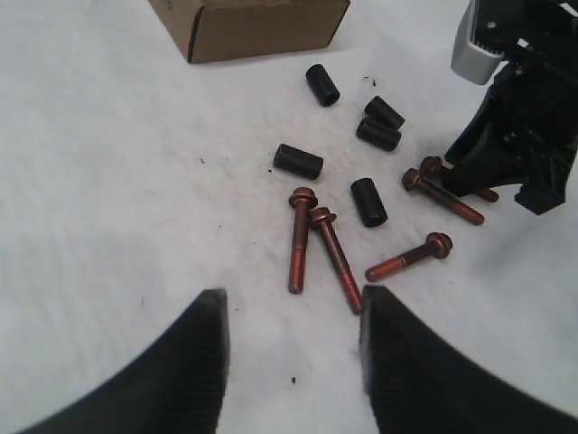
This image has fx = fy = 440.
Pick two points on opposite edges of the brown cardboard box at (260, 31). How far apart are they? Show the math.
Physical size ~ 15.5 cm
Opposite edges: (169, 31), (335, 31)
Size in pixels = 335 - 169 = 166 px
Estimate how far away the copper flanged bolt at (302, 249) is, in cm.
30.8
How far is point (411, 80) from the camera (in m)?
0.459
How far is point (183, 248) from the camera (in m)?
0.271
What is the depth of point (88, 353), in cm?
22.3
